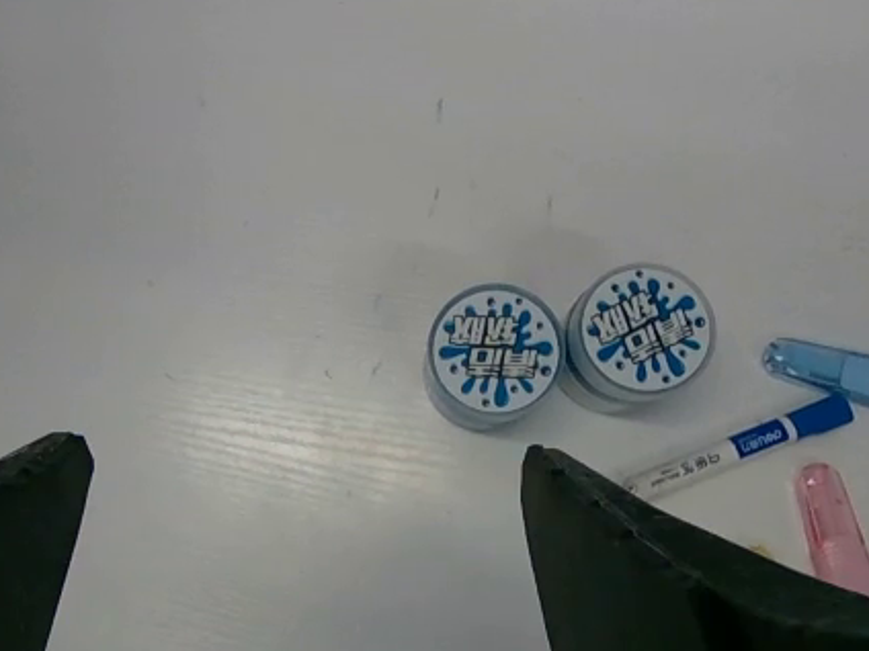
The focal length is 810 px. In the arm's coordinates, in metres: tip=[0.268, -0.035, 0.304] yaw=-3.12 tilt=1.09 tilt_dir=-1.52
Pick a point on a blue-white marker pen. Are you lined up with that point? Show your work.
Blue-white marker pen: at (826, 414)
Going straight down, the gripper lands at: (352, 512)
Error right in the picture: about 0.245 m
Error up in the picture: about 0.052 m
Picture right, in the arm's axes = (cos(yaw), sin(yaw)) = (cos(-3.12), sin(-3.12)) = (-1.000, -0.022)
Picture up, in the arm's axes = (-sin(yaw), cos(yaw)) = (0.022, -1.000)
Move = error right * picture right + error up * picture up = 0.245 * (-1.000, -0.022) + 0.052 * (0.022, -1.000) = (-0.244, -0.057) m
Goal = tip + move = (0.268, -0.035) + (-0.244, -0.057) = (0.024, -0.092) m
Length of the move = sqrt((-0.244)^2 + (-0.057)^2) = 0.251 m
Lined up (within 0.02 m)? 0.251 >= 0.02, so no
